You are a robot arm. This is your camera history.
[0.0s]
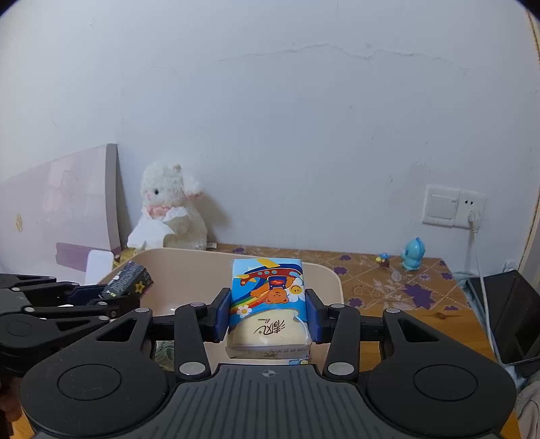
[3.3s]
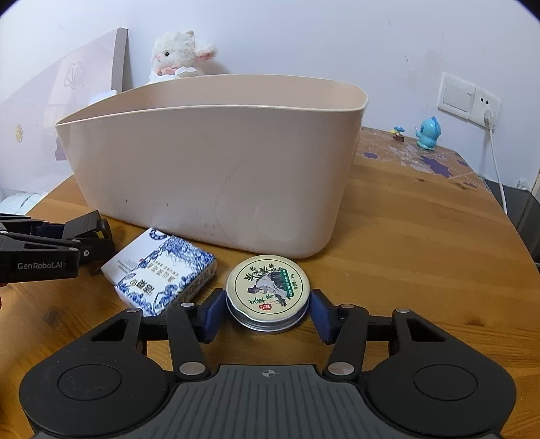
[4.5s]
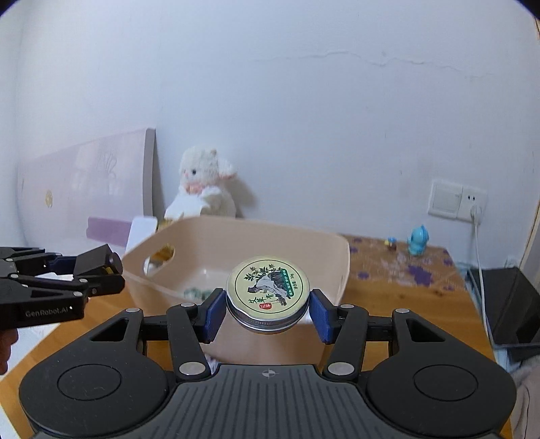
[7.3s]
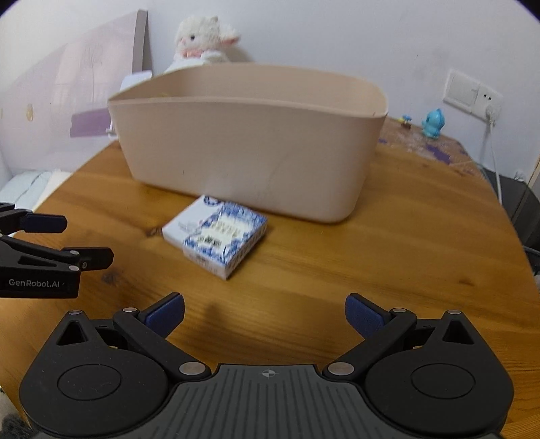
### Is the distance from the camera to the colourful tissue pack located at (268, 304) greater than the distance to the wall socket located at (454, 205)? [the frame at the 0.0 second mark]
no

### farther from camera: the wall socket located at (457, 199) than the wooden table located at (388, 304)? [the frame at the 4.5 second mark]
yes

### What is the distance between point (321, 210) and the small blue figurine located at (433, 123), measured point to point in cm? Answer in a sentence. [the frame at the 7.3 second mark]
A straight line from point (321, 210) to the small blue figurine located at (433, 123) would be 44.3 centimeters long.

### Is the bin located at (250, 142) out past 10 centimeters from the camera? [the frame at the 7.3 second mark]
yes

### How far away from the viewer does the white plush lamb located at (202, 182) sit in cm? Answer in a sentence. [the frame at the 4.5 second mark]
From where the picture was taken, the white plush lamb located at (202, 182) is about 58.6 centimeters away.

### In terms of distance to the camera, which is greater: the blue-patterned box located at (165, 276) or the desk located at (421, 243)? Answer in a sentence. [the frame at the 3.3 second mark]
Between the desk located at (421, 243) and the blue-patterned box located at (165, 276), the one that lies farther from the camera is the desk.

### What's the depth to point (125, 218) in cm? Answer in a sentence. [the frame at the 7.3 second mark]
Point (125, 218) sits 25.3 centimeters from the camera.

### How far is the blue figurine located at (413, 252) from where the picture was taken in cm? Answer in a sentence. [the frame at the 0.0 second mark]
Relative to the camera, the blue figurine located at (413, 252) sits at a depth of 47.2 centimeters.

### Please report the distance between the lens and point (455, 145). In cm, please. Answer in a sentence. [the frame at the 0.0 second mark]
The z-distance from the camera to point (455, 145) is 41.1 centimeters.

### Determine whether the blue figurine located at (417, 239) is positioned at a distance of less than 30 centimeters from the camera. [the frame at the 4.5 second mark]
no

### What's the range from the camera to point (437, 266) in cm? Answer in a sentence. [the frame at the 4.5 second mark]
The depth of point (437, 266) is 49.1 centimeters.

